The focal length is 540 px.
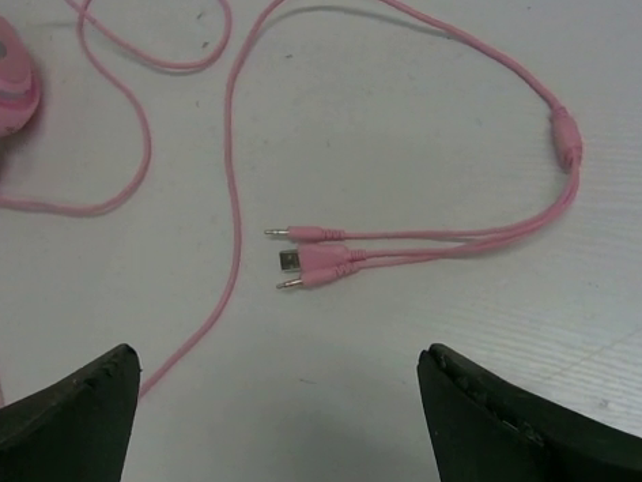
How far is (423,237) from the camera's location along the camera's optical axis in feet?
1.00

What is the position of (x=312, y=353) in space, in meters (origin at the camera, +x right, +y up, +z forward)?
(-0.005, -0.065, 0.306)

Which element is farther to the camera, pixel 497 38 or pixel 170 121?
pixel 170 121

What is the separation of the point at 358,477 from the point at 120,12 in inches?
15.18

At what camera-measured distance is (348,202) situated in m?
0.33

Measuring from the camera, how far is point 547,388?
26.7 centimetres

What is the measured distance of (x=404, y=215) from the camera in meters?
0.31

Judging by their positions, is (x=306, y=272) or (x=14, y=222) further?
(x=14, y=222)

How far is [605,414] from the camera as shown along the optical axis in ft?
0.84

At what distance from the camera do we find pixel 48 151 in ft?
1.35

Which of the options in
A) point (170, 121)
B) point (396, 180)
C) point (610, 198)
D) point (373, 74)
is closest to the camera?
point (610, 198)

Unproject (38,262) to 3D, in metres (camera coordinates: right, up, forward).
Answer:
(-0.211, -0.015, 0.384)

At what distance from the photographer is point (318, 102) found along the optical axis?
13.73 inches

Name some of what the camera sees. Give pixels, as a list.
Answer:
- long pink cord (231, 188)

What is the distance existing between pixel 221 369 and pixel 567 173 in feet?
0.73

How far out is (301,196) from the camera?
0.34m

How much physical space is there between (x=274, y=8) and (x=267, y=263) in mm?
183

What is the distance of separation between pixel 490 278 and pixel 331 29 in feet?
0.64
